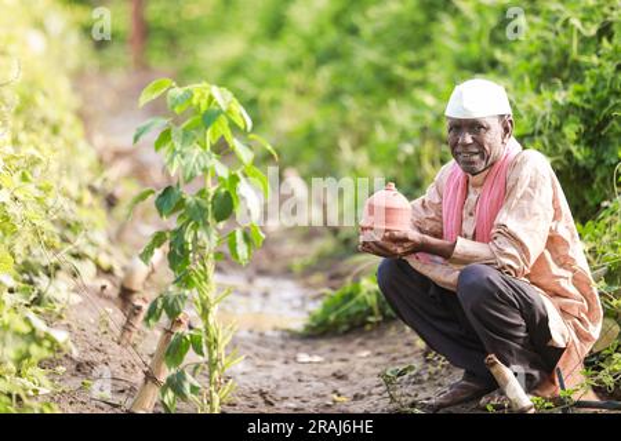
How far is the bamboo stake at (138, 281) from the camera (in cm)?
991.8
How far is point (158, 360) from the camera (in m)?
7.61
